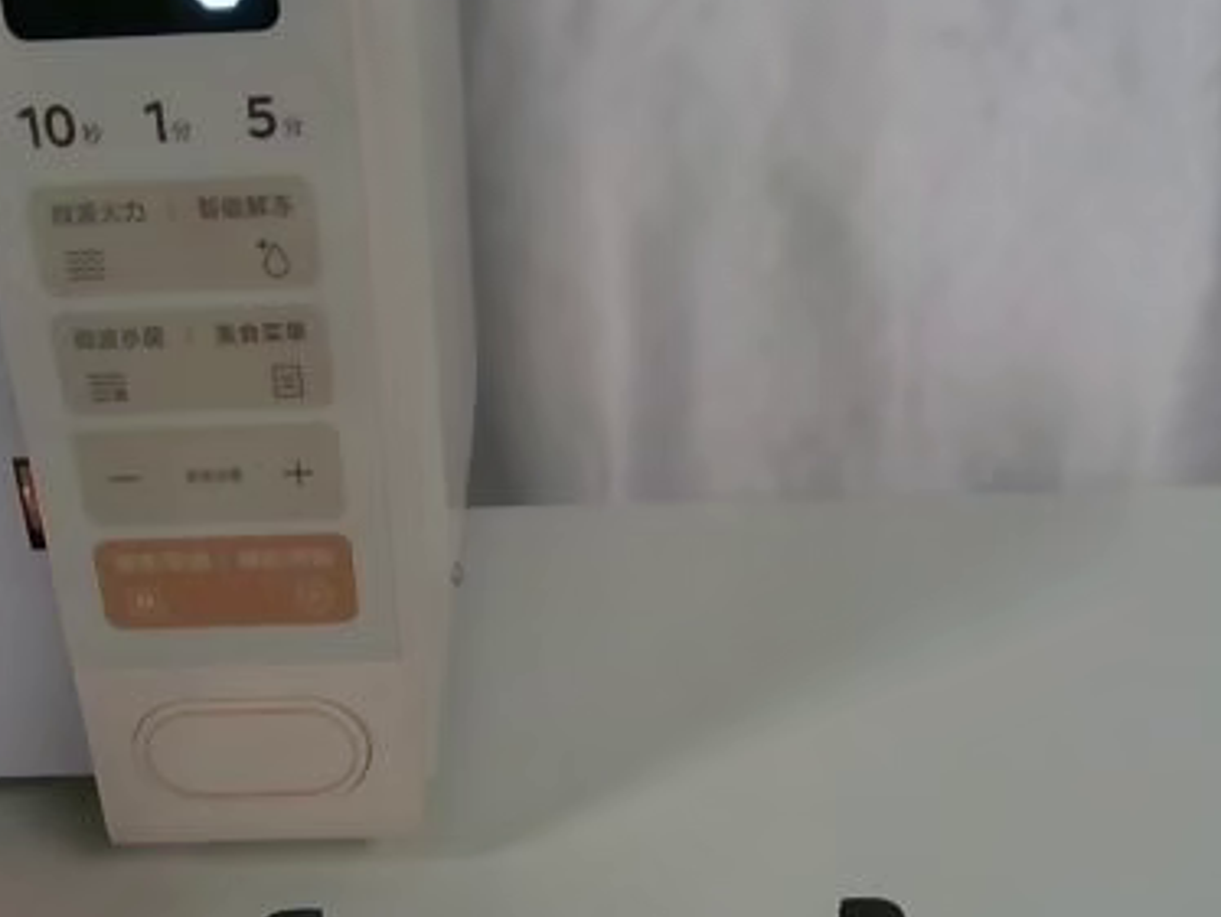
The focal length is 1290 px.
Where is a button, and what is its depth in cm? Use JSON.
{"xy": [249, 752], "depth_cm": 31.1}
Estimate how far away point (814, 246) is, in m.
0.570
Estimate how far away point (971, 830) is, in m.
0.341
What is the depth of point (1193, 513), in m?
0.507
